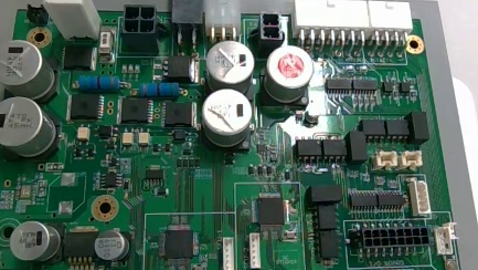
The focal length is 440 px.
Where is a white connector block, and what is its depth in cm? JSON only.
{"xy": [72, 9], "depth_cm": 15.4}
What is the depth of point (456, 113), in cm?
17.8
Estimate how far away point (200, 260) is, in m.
0.152
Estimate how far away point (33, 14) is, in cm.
17.1
